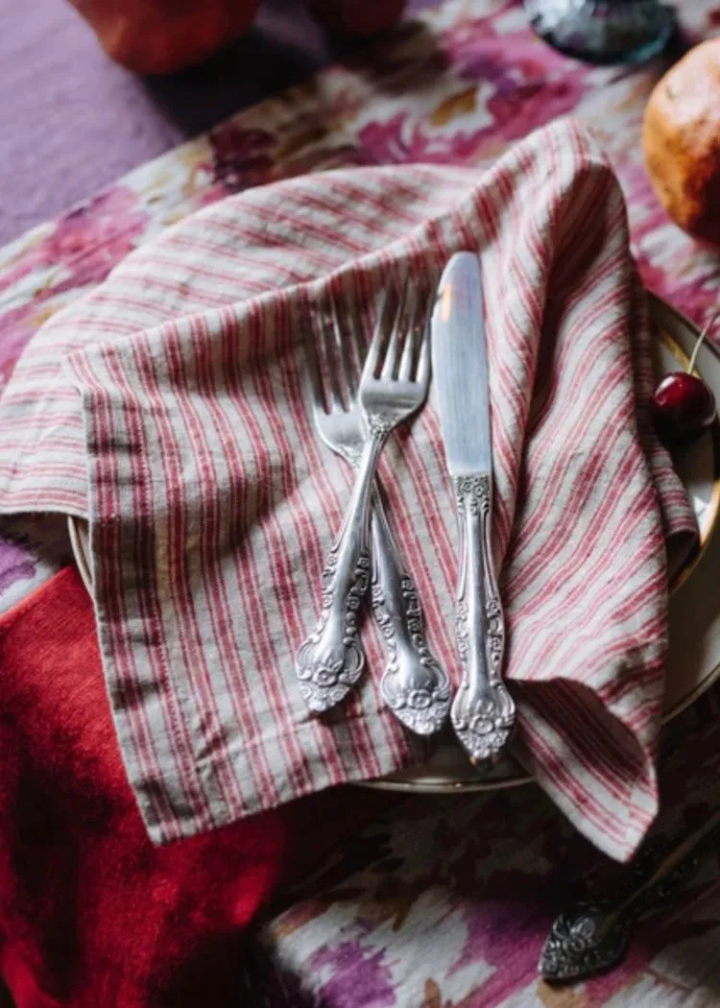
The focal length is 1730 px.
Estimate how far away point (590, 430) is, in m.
0.751
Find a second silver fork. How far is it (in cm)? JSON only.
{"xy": [389, 571], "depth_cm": 72.8}
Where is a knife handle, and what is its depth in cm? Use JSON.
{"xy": [479, 630], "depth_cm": 70.6}
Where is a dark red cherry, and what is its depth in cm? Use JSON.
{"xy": [684, 401], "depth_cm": 76.3}
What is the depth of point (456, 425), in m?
0.772
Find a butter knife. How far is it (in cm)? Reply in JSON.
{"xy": [472, 506], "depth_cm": 74.2}
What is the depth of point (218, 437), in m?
0.770
